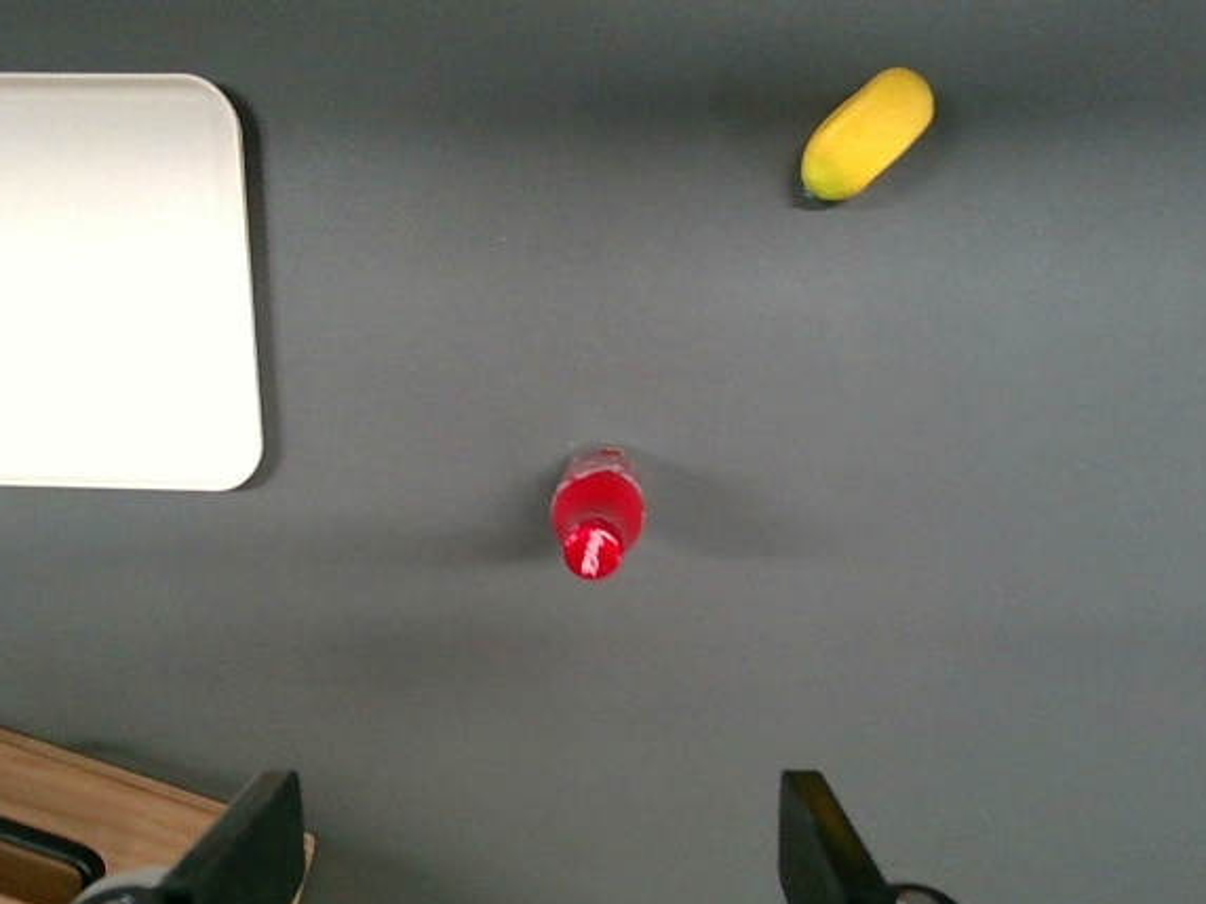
**Question:** If the bottle located at x=599, y=496 slides left in the image, does the sideways gap between it and the yellow fruit located at x=880, y=121 get smaller?
**Answer:** No.

**Question:** Is a rightward move in the image the correct choice for getting from the bottle located at x=599, y=496 to the yellow fruit located at x=880, y=121?
**Answer:** Yes.

